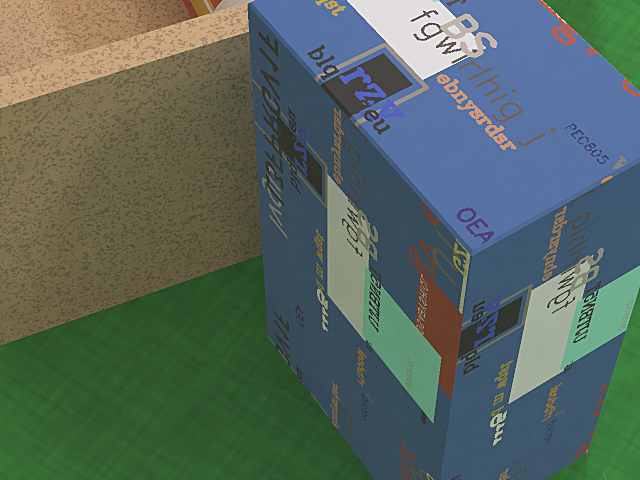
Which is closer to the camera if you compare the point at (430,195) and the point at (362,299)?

point at (430,195)

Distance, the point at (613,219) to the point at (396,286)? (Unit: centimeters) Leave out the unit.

6.1

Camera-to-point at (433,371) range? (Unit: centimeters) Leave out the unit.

39.1

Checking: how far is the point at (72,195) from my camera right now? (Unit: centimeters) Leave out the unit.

47.3

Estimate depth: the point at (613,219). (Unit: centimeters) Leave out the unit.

36.7

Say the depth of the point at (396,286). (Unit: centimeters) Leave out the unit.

38.6

